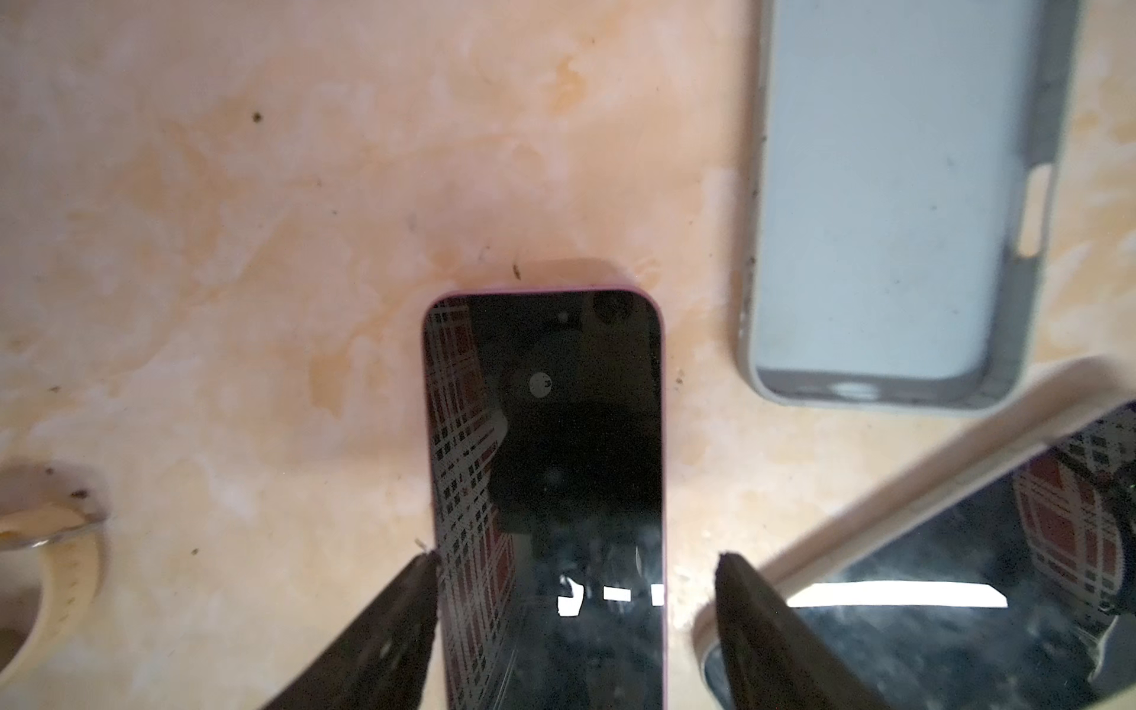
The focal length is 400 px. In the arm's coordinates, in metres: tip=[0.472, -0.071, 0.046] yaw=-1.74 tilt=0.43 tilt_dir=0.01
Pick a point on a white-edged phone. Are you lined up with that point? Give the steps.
White-edged phone: at (983, 584)
Spot straight below the gripper: (581, 516)
Gap right in the picture: about 0.116 m
Gap up in the picture: about -0.014 m
Picture right, in the arm's axes = (cos(yaw), sin(yaw)) = (cos(-1.74), sin(-1.74)) = (-0.168, -0.986)
Picture up, in the arm's axes = (-sin(yaw), cos(yaw)) = (0.986, -0.168)
Move = gap right * picture right + gap up * picture up = 0.116 * (-0.168, -0.986) + (-0.014) * (0.986, -0.168) = (-0.033, -0.112) m
Goal = tip + move = (0.472, -0.071) + (-0.033, -0.112) = (0.439, -0.183) m
Length of the move = sqrt((-0.033)^2 + (-0.112)^2) = 0.117 m
Lined up (within 0.02 m)? 0.117 >= 0.02, so no
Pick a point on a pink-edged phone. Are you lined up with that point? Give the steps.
Pink-edged phone: at (552, 491)
Spot straight below the gripper: (581, 516)
Gap right in the picture: about -0.009 m
Gap up in the picture: about 0.008 m
Picture right, in the arm's axes = (cos(yaw), sin(yaw)) = (cos(-1.74), sin(-1.74)) = (-0.168, -0.986)
Picture up, in the arm's axes = (-sin(yaw), cos(yaw)) = (0.986, -0.168)
Move = gap right * picture right + gap up * picture up = -0.009 * (-0.168, -0.986) + 0.008 * (0.986, -0.168) = (0.009, 0.008) m
Goal = tip + move = (0.472, -0.071) + (0.009, 0.008) = (0.481, -0.063) m
Length of the move = sqrt(0.009^2 + 0.008^2) = 0.012 m
Lined up (within 0.02 m)? 0.012 < 0.02, so yes
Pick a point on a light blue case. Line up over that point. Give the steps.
Light blue case: at (878, 203)
Spot straight below the gripper: (581, 516)
Gap right in the picture: about 0.084 m
Gap up in the picture: about 0.088 m
Picture right, in the arm's axes = (cos(yaw), sin(yaw)) = (cos(-1.74), sin(-1.74)) = (-0.168, -0.986)
Picture up, in the arm's axes = (-sin(yaw), cos(yaw)) = (0.986, -0.168)
Move = gap right * picture right + gap up * picture up = 0.084 * (-0.168, -0.986) + 0.088 * (0.986, -0.168) = (0.073, -0.098) m
Goal = tip + move = (0.472, -0.071) + (0.073, -0.098) = (0.545, -0.169) m
Length of the move = sqrt(0.073^2 + (-0.098)^2) = 0.122 m
Lined up before moving (within 0.02 m)? 0.122 >= 0.02, so no
